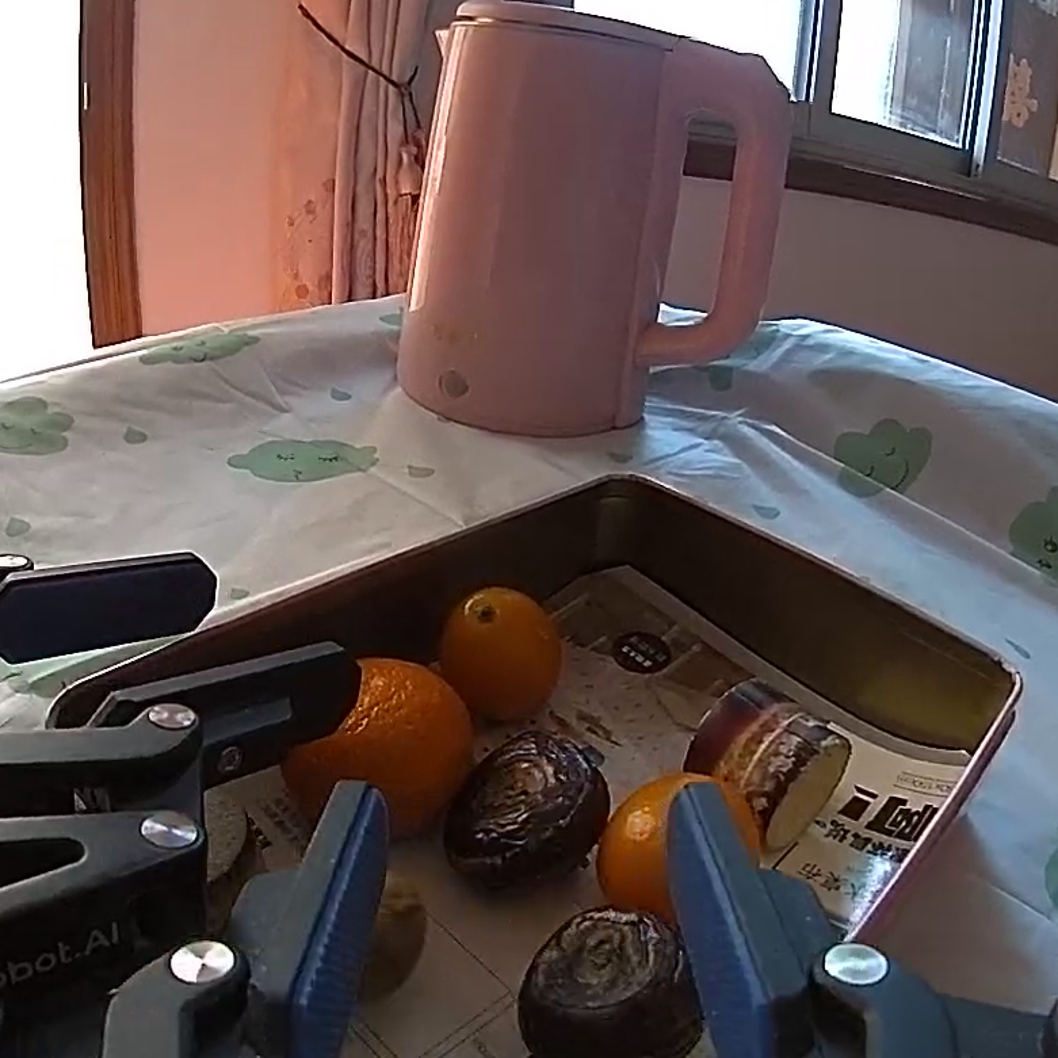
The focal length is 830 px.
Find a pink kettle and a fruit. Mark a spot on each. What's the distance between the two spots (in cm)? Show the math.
Pink kettle: pixel (552, 183), depth ≈ 35.7 cm
Fruit: pixel (499, 654), depth ≈ 21.5 cm
Offset in the image plane ≈ 20.8 cm
Depth offset = 35.7 − 21.5 = 14.2 cm
Total distance = √(offset in the image plane² + depth offset²) = √(20.8² + 14.2²) = 25.2 cm
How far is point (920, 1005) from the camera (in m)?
0.067
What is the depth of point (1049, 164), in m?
1.581
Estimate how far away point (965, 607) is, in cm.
29.5
